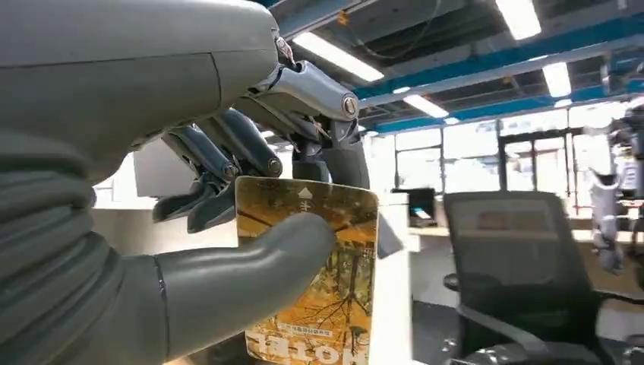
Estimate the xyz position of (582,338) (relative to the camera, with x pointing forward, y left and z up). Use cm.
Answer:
(91.5, -72.7, -44.0)

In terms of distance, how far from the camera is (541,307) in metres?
0.91

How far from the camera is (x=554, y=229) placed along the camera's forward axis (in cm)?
99.0

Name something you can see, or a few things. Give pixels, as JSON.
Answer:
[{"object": "yellow-orange hotel card", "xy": [323, 289]}]

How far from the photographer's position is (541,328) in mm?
897

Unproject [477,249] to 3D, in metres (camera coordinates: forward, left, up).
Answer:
(0.948, -0.438, -0.192)

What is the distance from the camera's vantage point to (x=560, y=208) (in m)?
1.02

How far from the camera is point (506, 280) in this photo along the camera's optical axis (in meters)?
0.92

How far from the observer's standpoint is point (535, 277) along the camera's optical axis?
92.9cm

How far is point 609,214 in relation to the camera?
1.38 m

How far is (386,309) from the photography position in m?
0.42

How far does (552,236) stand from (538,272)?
13.2cm
